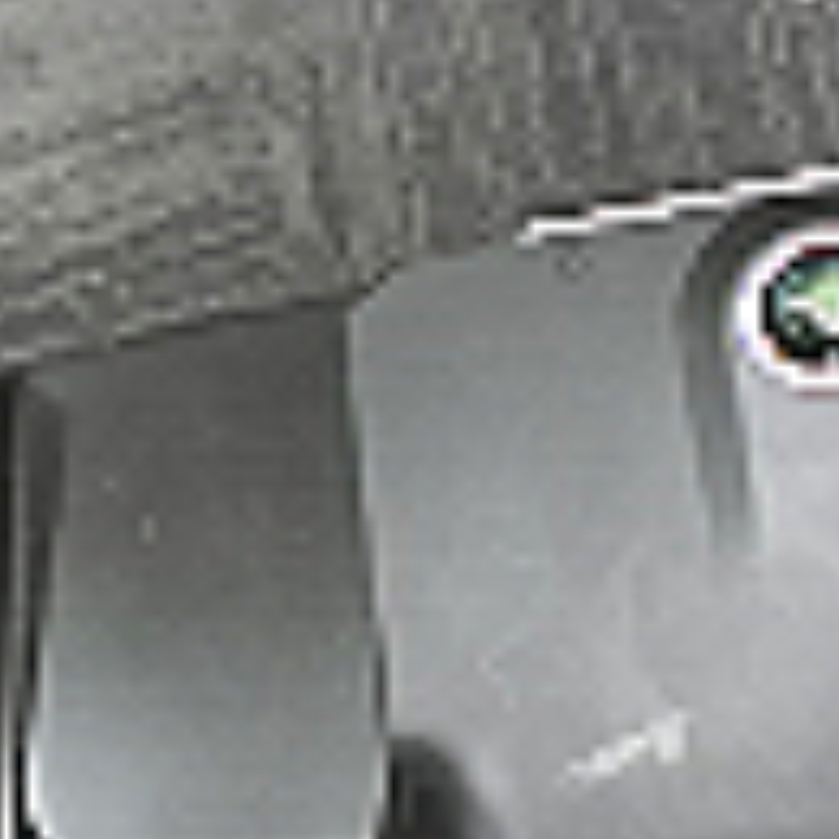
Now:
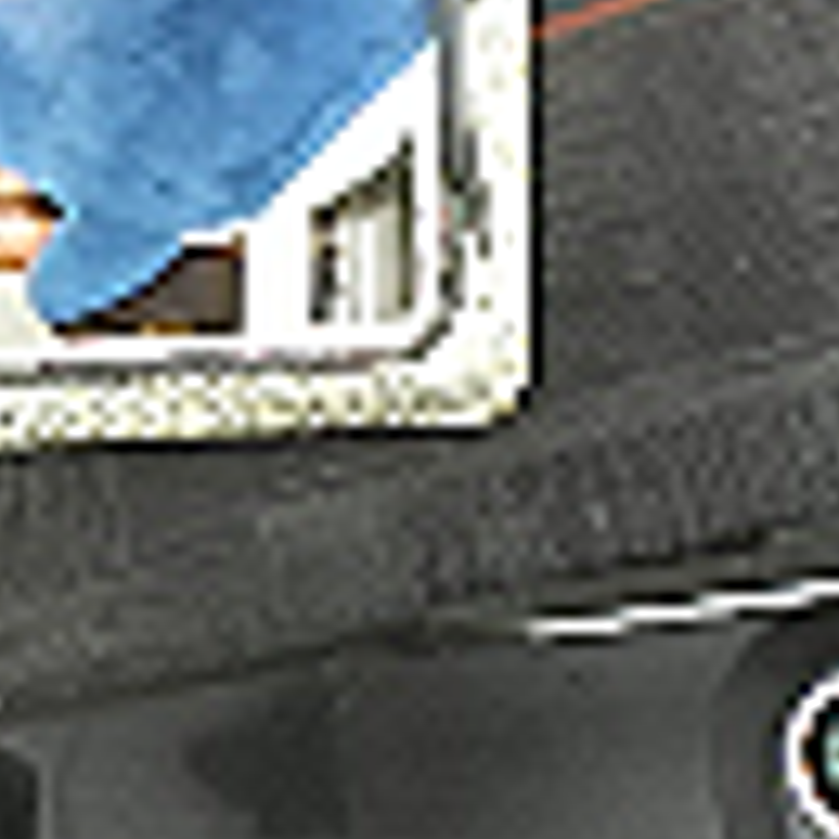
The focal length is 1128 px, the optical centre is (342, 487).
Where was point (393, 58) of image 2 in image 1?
out of view
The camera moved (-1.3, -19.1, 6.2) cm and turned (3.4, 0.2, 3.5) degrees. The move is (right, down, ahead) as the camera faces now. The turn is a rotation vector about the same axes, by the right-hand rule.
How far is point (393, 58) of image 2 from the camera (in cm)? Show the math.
Same point in image 1: out of view, so can't triangulate
Estimated depth ≈ 46.8 cm
